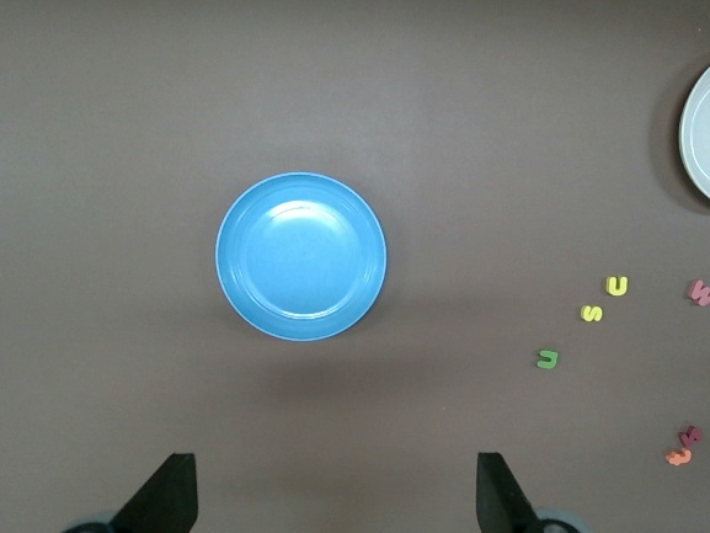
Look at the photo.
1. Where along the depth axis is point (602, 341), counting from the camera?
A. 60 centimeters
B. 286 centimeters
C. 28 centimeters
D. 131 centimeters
A
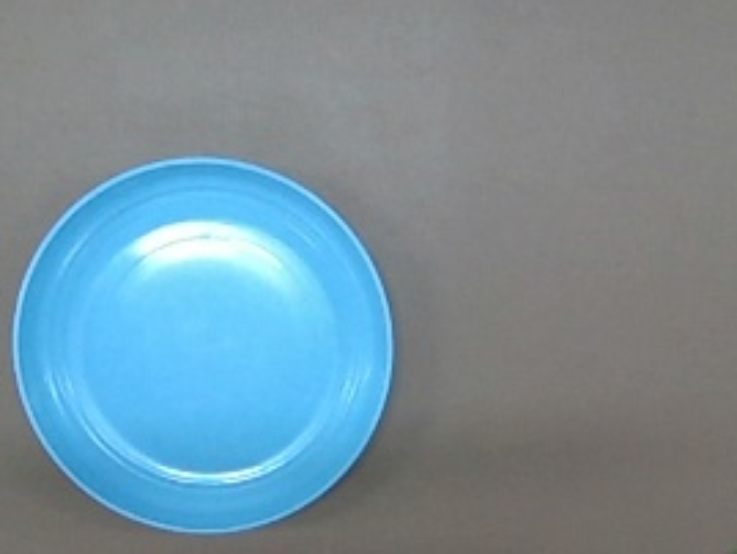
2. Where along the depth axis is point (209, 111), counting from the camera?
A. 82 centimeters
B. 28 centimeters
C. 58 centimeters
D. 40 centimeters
C
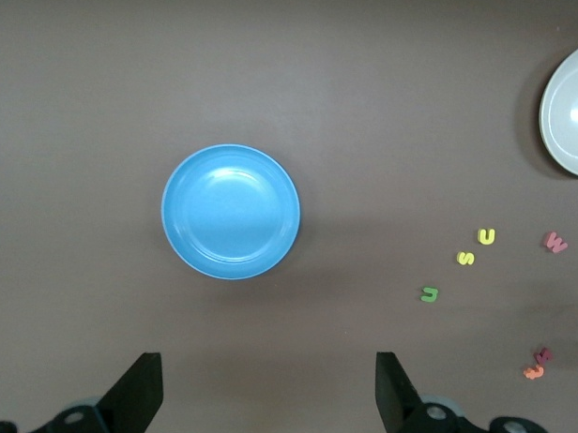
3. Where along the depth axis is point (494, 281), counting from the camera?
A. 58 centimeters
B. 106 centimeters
A
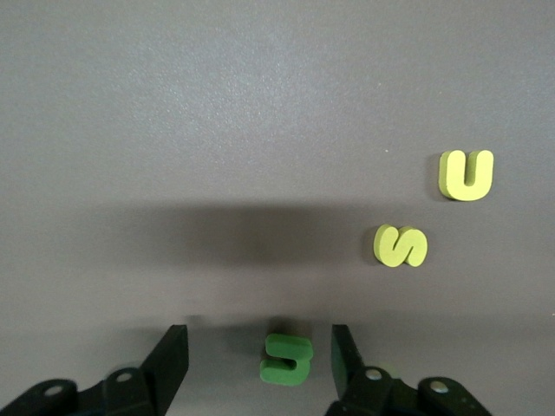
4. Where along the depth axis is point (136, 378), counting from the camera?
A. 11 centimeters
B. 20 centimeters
A
